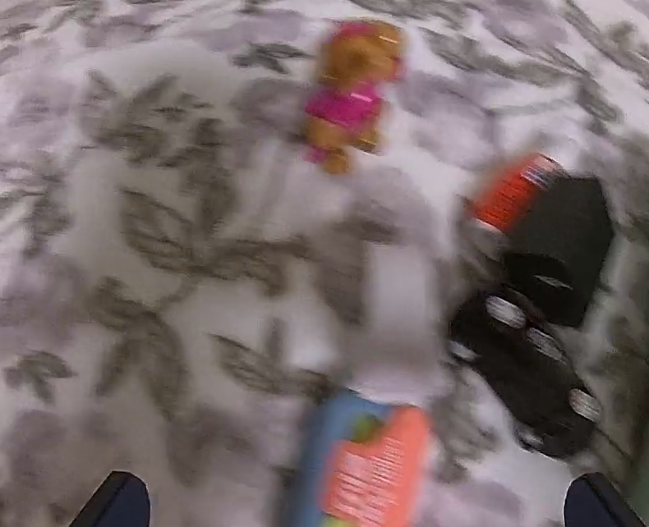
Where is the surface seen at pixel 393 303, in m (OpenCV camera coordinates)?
(0.028, 0.016, 0.202)

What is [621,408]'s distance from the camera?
181mm

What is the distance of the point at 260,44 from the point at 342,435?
211 millimetres

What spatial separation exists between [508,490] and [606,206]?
121 millimetres

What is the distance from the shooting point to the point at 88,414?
0.19m

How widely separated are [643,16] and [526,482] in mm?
328

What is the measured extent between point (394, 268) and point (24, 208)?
189 millimetres

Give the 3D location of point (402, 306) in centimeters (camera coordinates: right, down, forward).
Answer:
(3.2, 1.7, 20.1)

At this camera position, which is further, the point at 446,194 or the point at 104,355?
the point at 446,194

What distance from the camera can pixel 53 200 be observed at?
230 millimetres

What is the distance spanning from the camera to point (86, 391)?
0.19m

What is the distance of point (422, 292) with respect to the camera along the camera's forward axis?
20.4cm

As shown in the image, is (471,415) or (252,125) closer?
(471,415)

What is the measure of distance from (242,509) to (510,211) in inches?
6.22

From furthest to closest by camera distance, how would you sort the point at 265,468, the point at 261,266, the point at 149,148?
the point at 149,148 → the point at 261,266 → the point at 265,468

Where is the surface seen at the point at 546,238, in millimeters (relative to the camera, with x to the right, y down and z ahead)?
(79, -11, 169)

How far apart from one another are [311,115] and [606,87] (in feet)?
0.57

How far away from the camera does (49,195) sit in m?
0.23

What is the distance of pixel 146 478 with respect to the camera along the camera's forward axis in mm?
176

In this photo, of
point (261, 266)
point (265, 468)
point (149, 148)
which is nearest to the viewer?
point (265, 468)

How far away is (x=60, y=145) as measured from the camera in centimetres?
24.4

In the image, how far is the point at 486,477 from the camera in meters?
0.17

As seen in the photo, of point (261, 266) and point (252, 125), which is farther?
point (252, 125)
